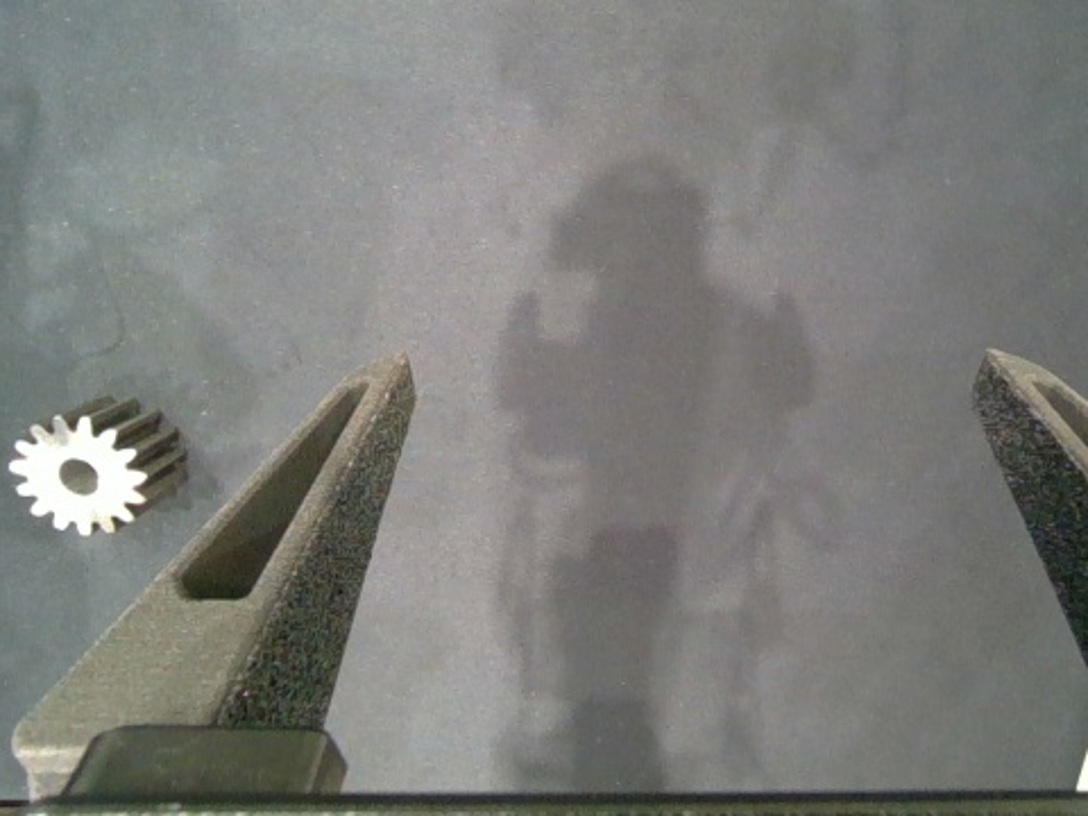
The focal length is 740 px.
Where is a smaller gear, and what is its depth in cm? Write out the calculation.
Position in the image: (100, 463)
Endpoints: (75, 409), (125, 523)
Span in pixels = √((125 - 75)² + (523 - 409)²) = 124 px
Physical span ≈ 4.9 cm
Distance from the camera = focal length · physical span / span in pixels = 740 · 4.9 / 124 = 29.2 cm
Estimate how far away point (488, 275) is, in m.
0.301
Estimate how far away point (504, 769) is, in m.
0.368
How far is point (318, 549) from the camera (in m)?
0.087
